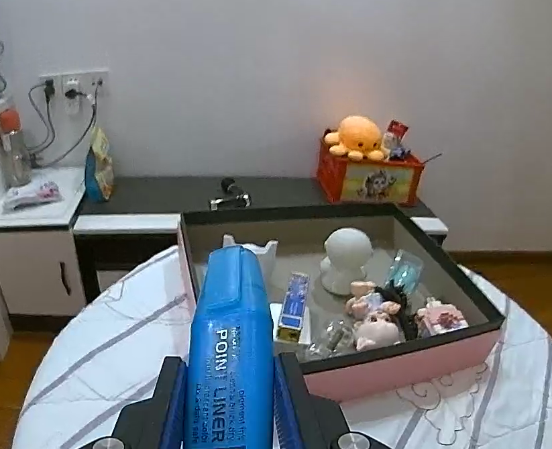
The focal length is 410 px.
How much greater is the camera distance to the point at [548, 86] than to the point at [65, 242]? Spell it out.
forty-four centimetres

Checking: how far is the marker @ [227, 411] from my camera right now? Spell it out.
ten centimetres

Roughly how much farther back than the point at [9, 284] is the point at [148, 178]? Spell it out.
thirty centimetres

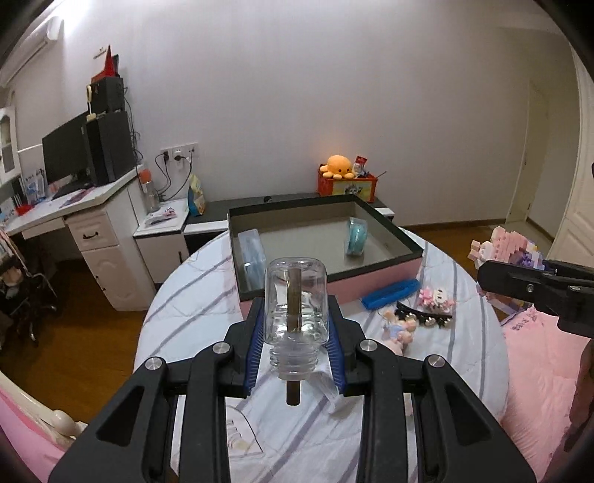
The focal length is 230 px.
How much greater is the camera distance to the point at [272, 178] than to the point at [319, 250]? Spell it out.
ninety-seven centimetres

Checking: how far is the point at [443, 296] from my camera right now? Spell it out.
twenty-seven centimetres

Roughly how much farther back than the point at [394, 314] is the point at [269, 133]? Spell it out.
ninety-four centimetres

